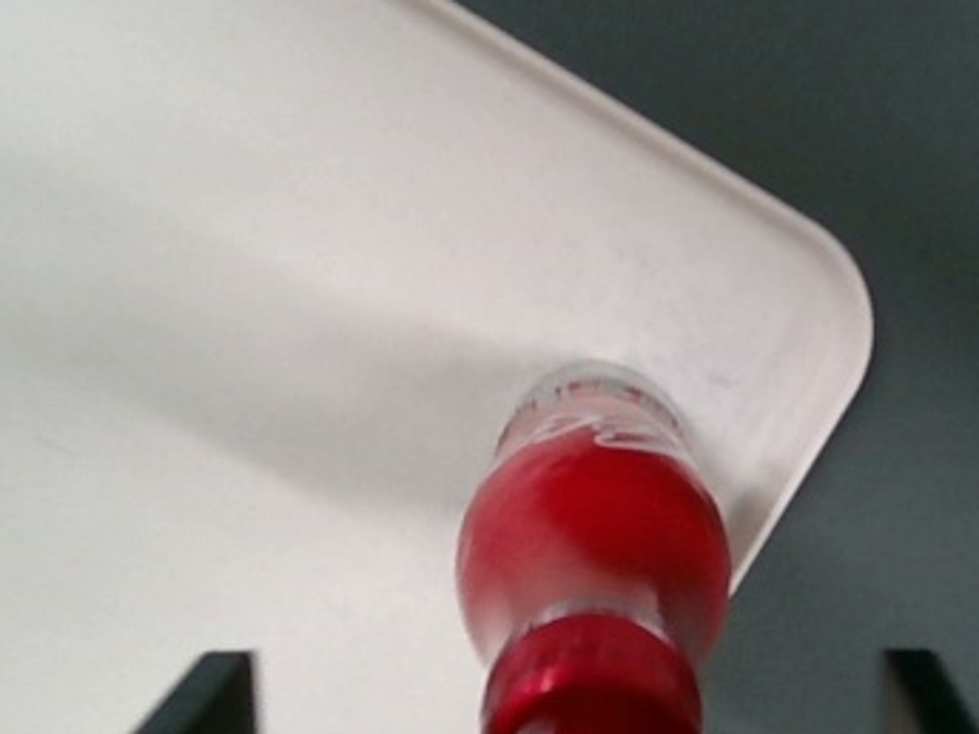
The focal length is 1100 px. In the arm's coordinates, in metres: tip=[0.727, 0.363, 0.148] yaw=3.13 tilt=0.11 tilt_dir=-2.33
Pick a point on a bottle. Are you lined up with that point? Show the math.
Bottle: at (596, 561)
Spot straight below the gripper: (556, 676)
Offset right in the image: about 0.007 m
Offset up in the image: about 0.007 m
Image right, in the arm's axes = (cos(yaw), sin(yaw)) = (cos(3.13), sin(3.13)) = (-1.000, 0.012)
Image up, in the arm's axes = (-sin(yaw), cos(yaw)) = (-0.012, -1.000)
Move = offset right * image right + offset up * image up = 0.007 * (-1.000, 0.012) + 0.007 * (-0.012, -1.000) = (-0.007, -0.007) m
Goal = tip + move = (0.727, 0.363) + (-0.007, -0.007) = (0.720, 0.356) m
Length of the move = sqrt((-0.007)^2 + (-0.007)^2) = 0.010 m
Lined up (within 0.02 m)? 0.010 < 0.02, so yes
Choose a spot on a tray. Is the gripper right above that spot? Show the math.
Tray: at (146, 243)
Spot straight below the gripper: (556, 676)
Offset right in the image: about -0.112 m
Offset up in the image: about 0.065 m
Image right, in the arm's axes = (cos(yaw), sin(yaw)) = (cos(3.13), sin(3.13)) = (-1.000, 0.012)
Image up, in the arm's axes = (-sin(yaw), cos(yaw)) = (-0.012, -1.000)
Move = offset right * image right + offset up * image up = -0.112 * (-1.000, 0.012) + 0.065 * (-0.012, -1.000) = (0.111, -0.066) m
Goal = tip + move = (0.727, 0.363) + (0.111, -0.066) = (0.838, 0.297) m
Length of the move = sqrt(0.111^2 + (-0.066)^2) = 0.129 m
Lined up (within 0.02 m)? 0.129 >= 0.02, so no
